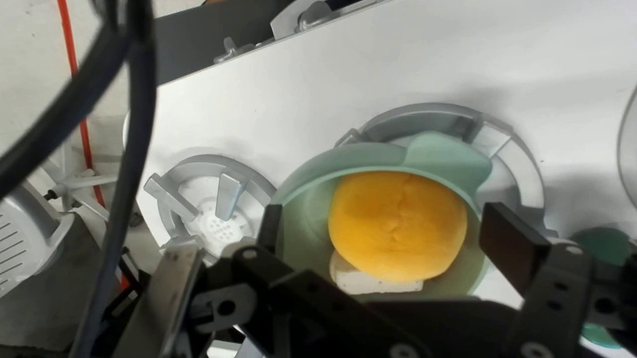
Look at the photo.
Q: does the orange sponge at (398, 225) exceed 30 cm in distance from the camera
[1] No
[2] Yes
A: 1
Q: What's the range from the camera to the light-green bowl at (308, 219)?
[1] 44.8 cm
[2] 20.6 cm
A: 2
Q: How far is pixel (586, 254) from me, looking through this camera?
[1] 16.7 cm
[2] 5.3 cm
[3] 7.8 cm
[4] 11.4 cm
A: 4
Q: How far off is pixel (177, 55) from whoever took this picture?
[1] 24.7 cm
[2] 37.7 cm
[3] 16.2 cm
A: 2
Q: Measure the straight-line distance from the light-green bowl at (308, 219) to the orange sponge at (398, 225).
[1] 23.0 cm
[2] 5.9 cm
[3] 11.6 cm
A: 2
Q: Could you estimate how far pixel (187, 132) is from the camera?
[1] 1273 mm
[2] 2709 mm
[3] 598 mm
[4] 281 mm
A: 4
